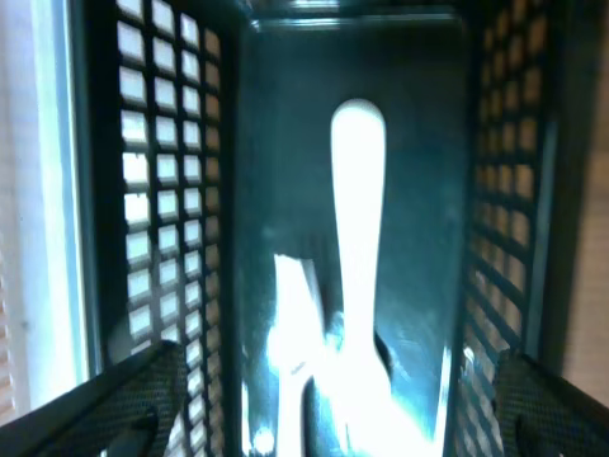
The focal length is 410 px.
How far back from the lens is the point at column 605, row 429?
~0.057 m
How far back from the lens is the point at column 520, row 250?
~0.103 m
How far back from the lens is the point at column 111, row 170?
~0.118 m
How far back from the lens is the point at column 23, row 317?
~0.221 m
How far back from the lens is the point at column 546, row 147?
~0.090 m
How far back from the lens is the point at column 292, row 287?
~0.188 m
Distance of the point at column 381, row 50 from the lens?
~0.167 m
